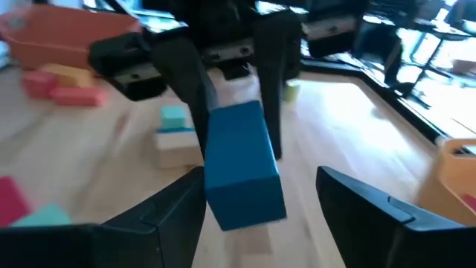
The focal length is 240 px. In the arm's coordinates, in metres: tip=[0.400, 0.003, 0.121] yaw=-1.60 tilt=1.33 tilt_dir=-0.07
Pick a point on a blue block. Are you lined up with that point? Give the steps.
Blue block: pixel (243, 190)
Spot straight below the gripper: (266, 175)
Error right in the image ~ -0.011 m
Error up in the image ~ -0.016 m
Image right, in the arm's axes = (cos(yaw), sin(yaw)) = (cos(-1.60), sin(-1.60)) = (-0.029, -1.000)
Image up, in the arm's axes = (-sin(yaw), cos(yaw)) = (1.000, -0.029)
Move = error right * image right + error up * image up = -0.011 * (-0.029, -1.000) + (-0.016) * (1.000, -0.029) = (-0.016, 0.011) m
Target = tip + move = (0.400, 0.003) + (-0.016, 0.011) = (0.384, 0.014) m
Distance to move = sqrt((-0.016)**2 + 0.011**2) = 0.019 m
Lined up (within 0.02 m)? 0.019 < 0.02, so yes
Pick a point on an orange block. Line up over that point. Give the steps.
Orange block: pixel (75, 77)
Spot straight below the gripper: (266, 175)
Error right in the image ~ -0.252 m
Error up in the image ~ 0.269 m
Image right, in the arm's axes = (cos(yaw), sin(yaw)) = (cos(-1.60), sin(-1.60)) = (-0.029, -1.000)
Image up, in the arm's axes = (-sin(yaw), cos(yaw)) = (1.000, -0.029)
Move = error right * image right + error up * image up = -0.252 * (-0.029, -1.000) + 0.269 * (1.000, -0.029) = (0.276, 0.244) m
Target = tip + move = (0.400, 0.003) + (0.276, 0.244) = (0.676, 0.247) m
Distance to move = sqrt(0.276**2 + 0.244**2) = 0.368 m
Lined up before moving (within 0.02 m)? 0.368 >= 0.02, so no
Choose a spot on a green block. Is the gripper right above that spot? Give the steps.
Green block: pixel (50, 216)
Spot straight below the gripper: (266, 175)
Error right in the image ~ -0.155 m
Error up in the image ~ 0.046 m (measured parallel to the ground, though from here the point appears below the landing spot)
Image right, in the arm's axes = (cos(yaw), sin(yaw)) = (cos(-1.60), sin(-1.60)) = (-0.029, -1.000)
Image up, in the arm's axes = (-sin(yaw), cos(yaw)) = (1.000, -0.029)
Move = error right * image right + error up * image up = -0.155 * (-0.029, -1.000) + 0.046 * (1.000, -0.029) = (0.050, 0.154) m
Target = tip + move = (0.400, 0.003) + (0.050, 0.154) = (0.450, 0.157) m
Distance to move = sqrt(0.050**2 + 0.154**2) = 0.162 m
Lined up (within 0.02 m)? 0.162 >= 0.02, so no
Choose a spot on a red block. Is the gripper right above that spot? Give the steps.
Red block: pixel (39, 80)
Spot straight below the gripper: (266, 175)
Error right in the image ~ -0.288 m
Error up in the image ~ 0.243 m
Image right, in the arm's axes = (cos(yaw), sin(yaw)) = (cos(-1.60), sin(-1.60)) = (-0.029, -1.000)
Image up, in the arm's axes = (-sin(yaw), cos(yaw)) = (1.000, -0.029)
Move = error right * image right + error up * image up = -0.288 * (-0.029, -1.000) + 0.243 * (1.000, -0.029) = (0.251, 0.281) m
Target = tip + move = (0.400, 0.003) + (0.251, 0.281) = (0.651, 0.284) m
Distance to move = sqrt(0.251**2 + 0.281**2) = 0.377 m
Lined up (within 0.02 m)? 0.377 >= 0.02, so no
